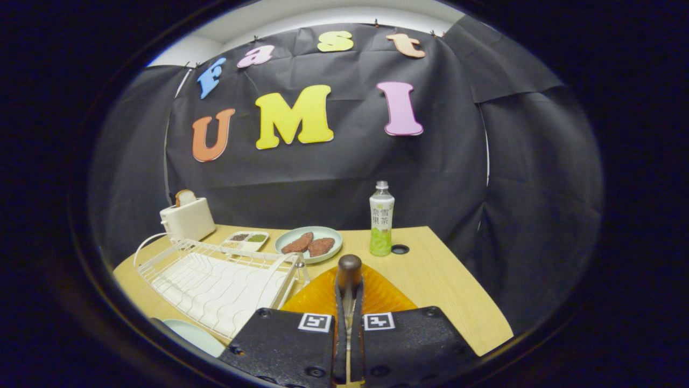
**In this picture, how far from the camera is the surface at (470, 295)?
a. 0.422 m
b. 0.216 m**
b.

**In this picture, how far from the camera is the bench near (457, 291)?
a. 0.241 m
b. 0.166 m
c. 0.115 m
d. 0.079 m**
a.

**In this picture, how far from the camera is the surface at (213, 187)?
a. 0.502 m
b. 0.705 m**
b.

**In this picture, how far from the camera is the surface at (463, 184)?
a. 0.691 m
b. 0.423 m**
a.

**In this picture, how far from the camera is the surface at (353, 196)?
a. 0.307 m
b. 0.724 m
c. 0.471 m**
b.

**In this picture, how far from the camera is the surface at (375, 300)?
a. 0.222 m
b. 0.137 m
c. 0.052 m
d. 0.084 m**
d.

